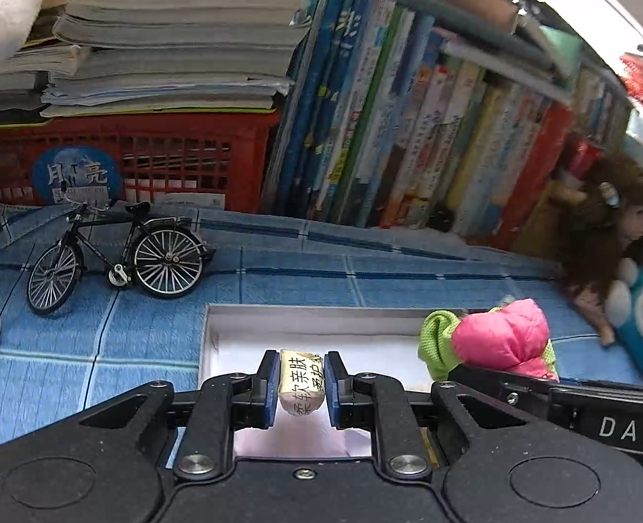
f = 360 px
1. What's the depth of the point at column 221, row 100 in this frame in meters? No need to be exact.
0.25
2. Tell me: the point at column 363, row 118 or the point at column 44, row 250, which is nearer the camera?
point at column 44, row 250
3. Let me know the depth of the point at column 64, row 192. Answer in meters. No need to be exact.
0.28
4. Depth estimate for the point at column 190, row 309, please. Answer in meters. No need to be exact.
0.28
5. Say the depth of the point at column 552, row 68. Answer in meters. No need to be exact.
0.33
